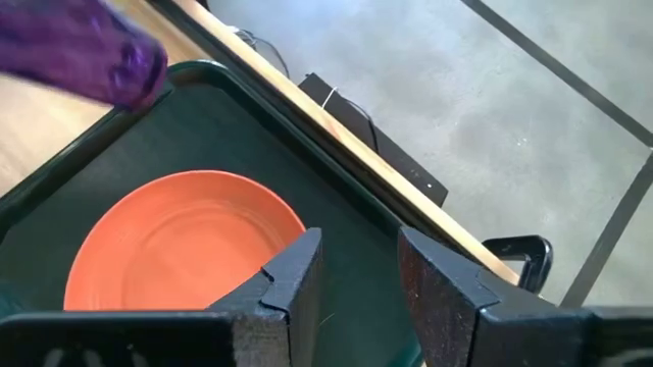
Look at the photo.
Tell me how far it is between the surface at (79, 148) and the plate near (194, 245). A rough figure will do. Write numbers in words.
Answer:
seventeen centimetres
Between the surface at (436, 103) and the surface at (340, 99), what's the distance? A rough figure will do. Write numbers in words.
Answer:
seventy-three centimetres
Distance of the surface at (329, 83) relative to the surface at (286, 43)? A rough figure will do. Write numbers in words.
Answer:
twenty-five centimetres
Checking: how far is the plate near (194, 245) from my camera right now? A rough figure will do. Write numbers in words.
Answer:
thirty-seven centimetres
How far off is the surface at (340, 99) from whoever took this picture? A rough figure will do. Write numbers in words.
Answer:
eighty-one centimetres
